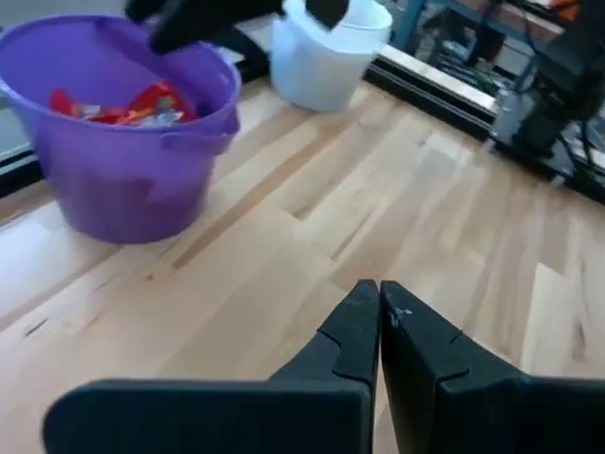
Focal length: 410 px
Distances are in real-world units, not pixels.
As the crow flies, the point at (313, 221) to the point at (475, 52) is 117.4 inches.
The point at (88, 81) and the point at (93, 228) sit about 4.5 inches from each other.
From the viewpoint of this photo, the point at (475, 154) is 21.6 inches away.
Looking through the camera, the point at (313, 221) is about 15.1 inches away.
